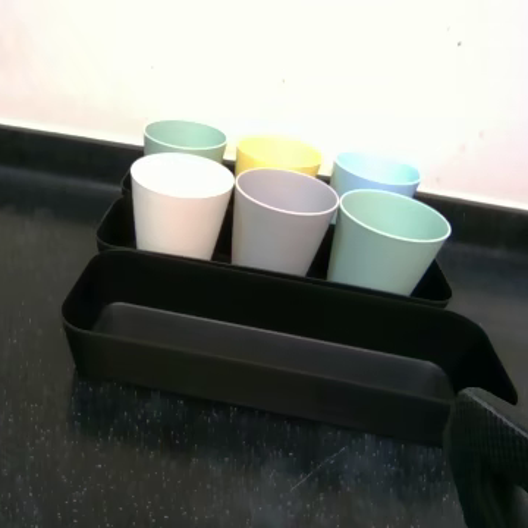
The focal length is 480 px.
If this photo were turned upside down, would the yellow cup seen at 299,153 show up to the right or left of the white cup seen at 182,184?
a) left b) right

a)

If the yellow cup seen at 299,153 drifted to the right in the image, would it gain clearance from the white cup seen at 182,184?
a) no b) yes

b)

